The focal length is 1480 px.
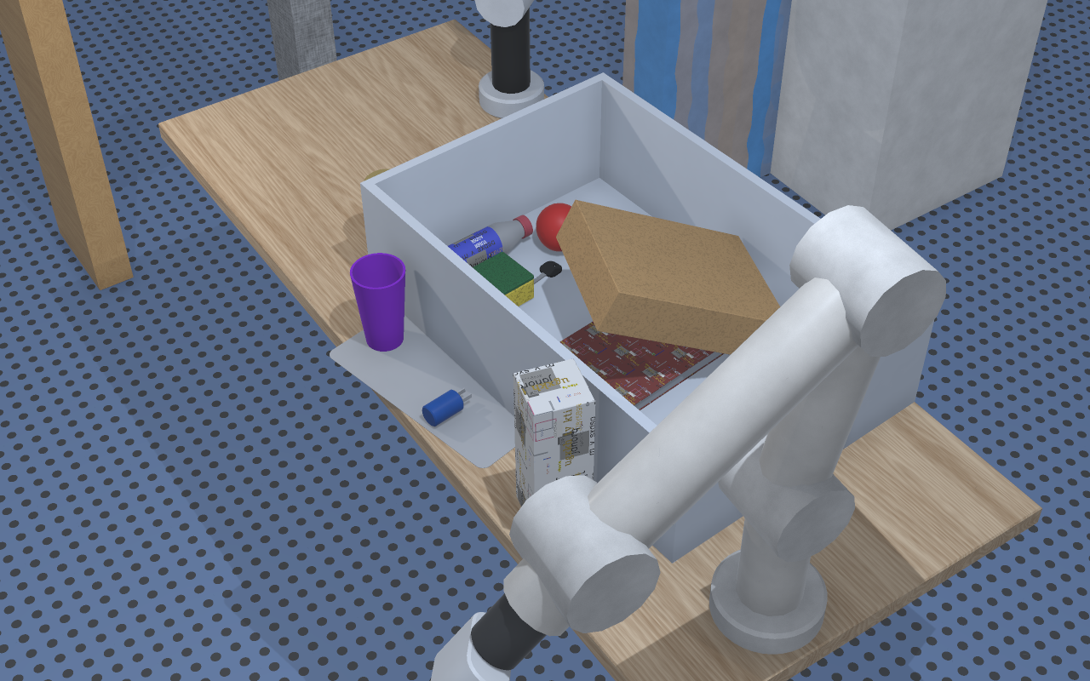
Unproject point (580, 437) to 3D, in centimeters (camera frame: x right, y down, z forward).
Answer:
(3.8, 10.3, 157.7)

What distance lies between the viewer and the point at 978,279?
10.819ft

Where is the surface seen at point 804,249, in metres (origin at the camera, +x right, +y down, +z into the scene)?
(0.229, -0.080, 1.308)

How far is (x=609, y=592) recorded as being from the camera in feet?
4.139

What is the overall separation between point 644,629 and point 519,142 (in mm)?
724

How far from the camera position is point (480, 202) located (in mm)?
2013

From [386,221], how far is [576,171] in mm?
361

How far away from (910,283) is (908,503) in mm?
518

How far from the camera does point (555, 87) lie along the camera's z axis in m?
3.856

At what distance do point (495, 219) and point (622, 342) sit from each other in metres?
0.299

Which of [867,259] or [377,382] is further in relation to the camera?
[377,382]

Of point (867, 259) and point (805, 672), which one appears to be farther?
point (805, 672)

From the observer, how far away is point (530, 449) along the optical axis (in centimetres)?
157.8

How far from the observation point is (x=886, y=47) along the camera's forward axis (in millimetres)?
3057

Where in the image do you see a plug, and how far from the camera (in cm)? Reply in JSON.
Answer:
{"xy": [444, 407], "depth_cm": 178.3}

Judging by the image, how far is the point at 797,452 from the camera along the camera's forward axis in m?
1.392

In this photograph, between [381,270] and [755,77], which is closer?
[381,270]

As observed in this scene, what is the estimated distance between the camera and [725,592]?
1571 mm

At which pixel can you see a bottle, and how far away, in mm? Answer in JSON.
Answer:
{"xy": [492, 240], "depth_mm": 1986}
